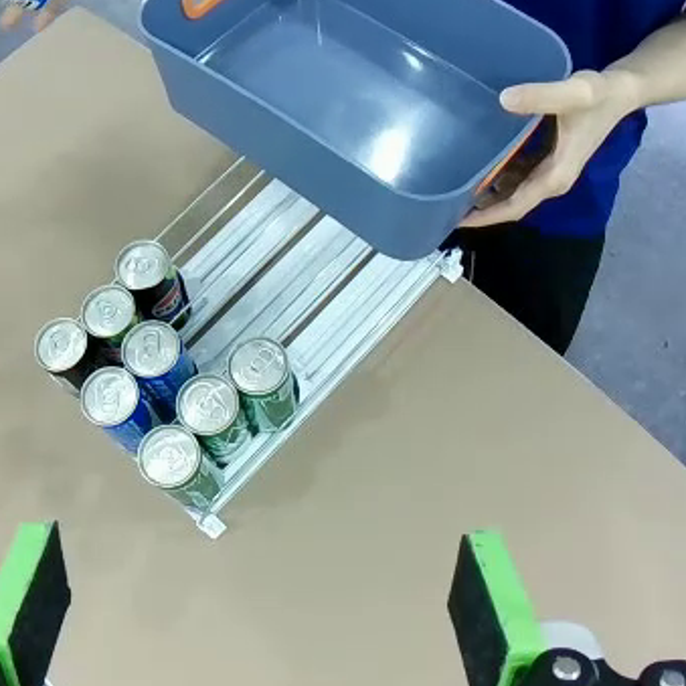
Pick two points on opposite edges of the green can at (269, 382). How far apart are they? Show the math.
Actual size ≈ 4.6 cm
Edge pixels: (238, 394), (291, 374)
Size in the image = √((291 - 238)² + (394 - 374)²) = 57 px
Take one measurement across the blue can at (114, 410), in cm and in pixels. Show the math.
Actual size ≈ 4.7 cm
Edge pixels: (101, 427), (137, 383)
Size in the image = √((137 - 101)² + (427 - 383)²) = 57 px
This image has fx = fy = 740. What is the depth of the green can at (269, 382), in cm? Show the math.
Distance = focal length · actual size / size in the image = 740 · 4.6 / 57 = 59.7 cm
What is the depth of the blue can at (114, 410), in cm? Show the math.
Distance = focal length · actual size / size in the image = 740 · 4.7 / 57 = 61.0 cm
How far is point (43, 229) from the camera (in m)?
0.849
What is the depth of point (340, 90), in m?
0.580
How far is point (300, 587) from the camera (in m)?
0.667
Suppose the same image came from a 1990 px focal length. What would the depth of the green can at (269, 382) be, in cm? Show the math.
Distance = focal length · actual size / size in the image = 1990 · 4.6 / 57 = 160.6 cm
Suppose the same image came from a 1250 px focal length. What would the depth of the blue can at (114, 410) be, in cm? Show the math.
Distance = focal length · actual size / size in the image = 1250 · 4.7 / 57 = 103.1 cm
